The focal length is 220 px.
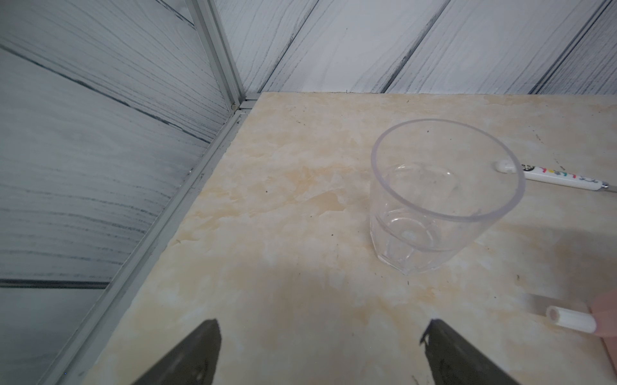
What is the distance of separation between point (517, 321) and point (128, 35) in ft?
1.59

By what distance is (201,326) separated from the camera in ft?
0.28

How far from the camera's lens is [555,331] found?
152 millimetres

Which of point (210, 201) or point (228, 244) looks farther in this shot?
point (210, 201)

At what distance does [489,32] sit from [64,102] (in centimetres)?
56.2

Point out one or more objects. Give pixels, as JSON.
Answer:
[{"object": "clear plastic cup", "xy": [443, 196]}]

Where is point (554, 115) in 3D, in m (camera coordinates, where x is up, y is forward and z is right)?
(0.117, 0.321, 0.361)

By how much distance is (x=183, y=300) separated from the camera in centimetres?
18.7

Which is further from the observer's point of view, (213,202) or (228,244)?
(213,202)

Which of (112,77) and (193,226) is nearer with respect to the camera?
(193,226)

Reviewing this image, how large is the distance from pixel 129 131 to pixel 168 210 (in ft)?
0.39

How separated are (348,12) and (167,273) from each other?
1.389 ft

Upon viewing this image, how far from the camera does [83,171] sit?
9.50 inches

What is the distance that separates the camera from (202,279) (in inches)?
7.81

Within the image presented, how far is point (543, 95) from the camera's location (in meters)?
0.36

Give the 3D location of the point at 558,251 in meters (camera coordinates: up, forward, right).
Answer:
(-0.043, 0.187, 0.214)

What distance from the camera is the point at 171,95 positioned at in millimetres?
347

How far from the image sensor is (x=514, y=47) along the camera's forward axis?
341 millimetres
